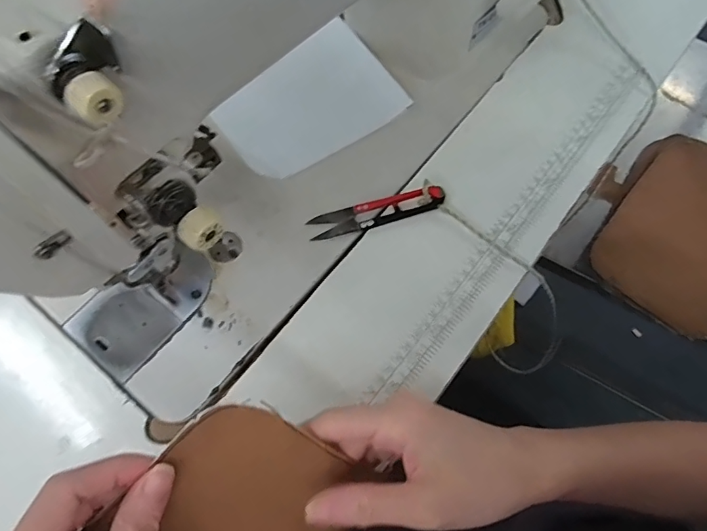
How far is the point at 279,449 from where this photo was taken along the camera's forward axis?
0.247 meters

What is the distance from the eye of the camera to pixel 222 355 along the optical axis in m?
0.337

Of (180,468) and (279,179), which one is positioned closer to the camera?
(180,468)

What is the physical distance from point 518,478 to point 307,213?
0.751 ft

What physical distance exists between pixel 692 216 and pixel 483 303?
42.7cm

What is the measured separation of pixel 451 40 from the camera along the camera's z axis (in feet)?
1.264

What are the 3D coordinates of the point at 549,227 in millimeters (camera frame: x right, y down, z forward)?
(148, -28, 359)

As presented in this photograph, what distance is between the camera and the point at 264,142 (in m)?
0.375

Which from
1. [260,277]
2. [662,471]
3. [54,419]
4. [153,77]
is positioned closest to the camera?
[153,77]

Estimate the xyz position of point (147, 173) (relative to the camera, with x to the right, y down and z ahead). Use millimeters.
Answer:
(-90, -40, 221)

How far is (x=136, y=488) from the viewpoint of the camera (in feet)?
0.721

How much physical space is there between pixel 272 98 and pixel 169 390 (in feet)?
0.715

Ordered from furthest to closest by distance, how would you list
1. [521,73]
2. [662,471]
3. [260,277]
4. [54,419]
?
[54,419], [521,73], [260,277], [662,471]

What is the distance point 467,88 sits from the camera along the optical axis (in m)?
0.399

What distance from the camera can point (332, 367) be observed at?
331 mm

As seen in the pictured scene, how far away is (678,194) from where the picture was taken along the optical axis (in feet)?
1.943

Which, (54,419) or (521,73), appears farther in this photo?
(54,419)

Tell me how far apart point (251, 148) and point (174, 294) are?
12.3 cm

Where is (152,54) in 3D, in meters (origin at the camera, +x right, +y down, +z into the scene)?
(-0.076, -0.080, 0.190)

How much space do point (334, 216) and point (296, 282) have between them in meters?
0.057

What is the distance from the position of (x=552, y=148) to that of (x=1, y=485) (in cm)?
62.5

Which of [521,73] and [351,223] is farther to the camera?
[521,73]

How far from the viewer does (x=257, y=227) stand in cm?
37.1
